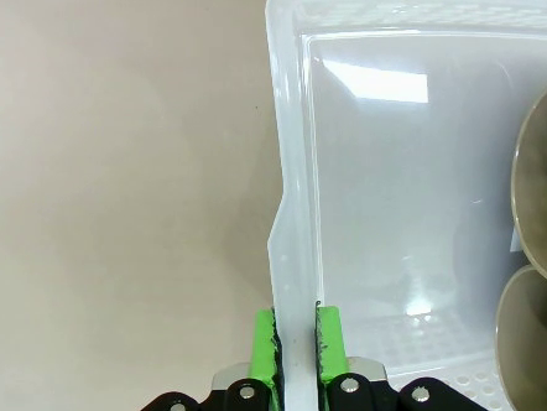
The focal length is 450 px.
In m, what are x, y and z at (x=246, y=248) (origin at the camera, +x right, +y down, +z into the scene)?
(-0.014, 0.023, 0.242)

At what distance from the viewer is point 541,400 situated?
0.17 meters

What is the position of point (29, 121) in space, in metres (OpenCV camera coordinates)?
(-0.139, -0.047, 0.226)

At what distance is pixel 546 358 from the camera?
0.597 feet

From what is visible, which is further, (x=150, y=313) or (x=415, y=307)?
(x=150, y=313)

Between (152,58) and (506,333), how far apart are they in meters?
0.22

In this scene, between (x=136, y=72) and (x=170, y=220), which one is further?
(x=170, y=220)

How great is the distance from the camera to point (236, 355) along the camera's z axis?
0.27 m

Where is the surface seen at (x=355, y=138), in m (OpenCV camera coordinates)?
(0.037, -0.030, 0.197)

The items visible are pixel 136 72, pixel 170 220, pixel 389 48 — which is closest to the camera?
pixel 389 48

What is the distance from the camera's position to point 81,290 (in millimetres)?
264

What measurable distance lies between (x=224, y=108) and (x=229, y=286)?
0.10 metres

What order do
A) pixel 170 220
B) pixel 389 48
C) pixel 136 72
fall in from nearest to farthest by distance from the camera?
pixel 389 48 < pixel 136 72 < pixel 170 220

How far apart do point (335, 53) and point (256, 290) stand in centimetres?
13.7

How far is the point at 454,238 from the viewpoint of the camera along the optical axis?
0.21 metres

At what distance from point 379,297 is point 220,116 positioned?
0.12 meters

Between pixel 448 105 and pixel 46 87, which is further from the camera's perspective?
pixel 46 87

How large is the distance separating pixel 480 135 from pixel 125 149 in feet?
0.59

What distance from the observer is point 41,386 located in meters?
0.31

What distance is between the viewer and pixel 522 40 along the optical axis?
0.578 feet

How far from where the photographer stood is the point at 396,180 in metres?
0.20

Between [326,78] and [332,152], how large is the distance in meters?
0.03

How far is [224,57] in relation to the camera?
8.07 inches
